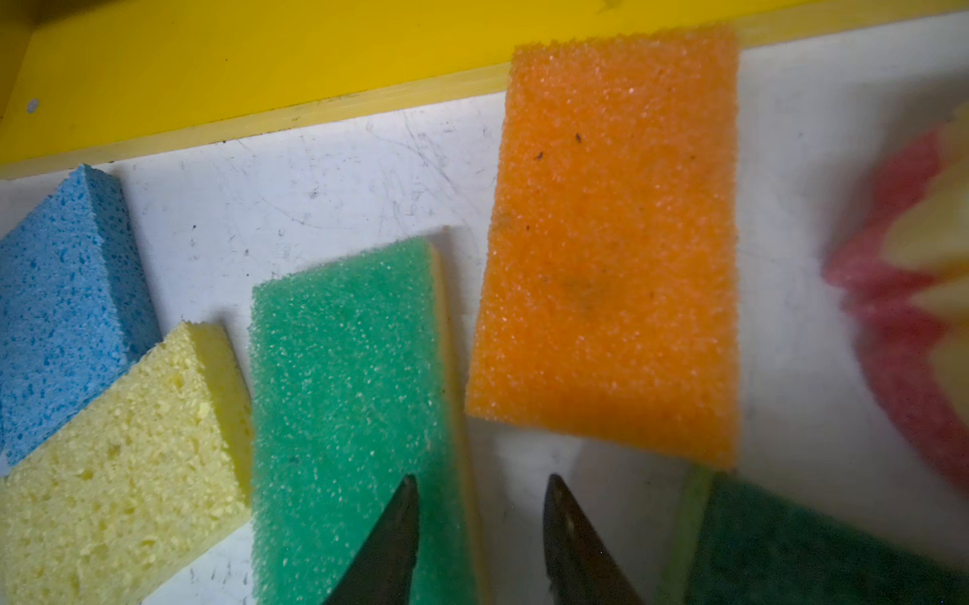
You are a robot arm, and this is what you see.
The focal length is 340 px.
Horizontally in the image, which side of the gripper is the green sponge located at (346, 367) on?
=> left
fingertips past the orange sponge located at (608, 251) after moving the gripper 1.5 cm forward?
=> No.
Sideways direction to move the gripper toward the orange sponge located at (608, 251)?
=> right
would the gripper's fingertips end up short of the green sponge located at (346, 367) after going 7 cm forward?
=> No.
